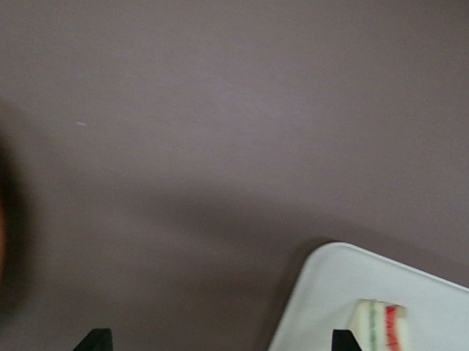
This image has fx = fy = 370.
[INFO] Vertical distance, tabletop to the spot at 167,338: 0 centimetres
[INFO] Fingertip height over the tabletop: 20 centimetres
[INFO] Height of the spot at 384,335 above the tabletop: 3 centimetres
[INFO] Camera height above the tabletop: 35 centimetres
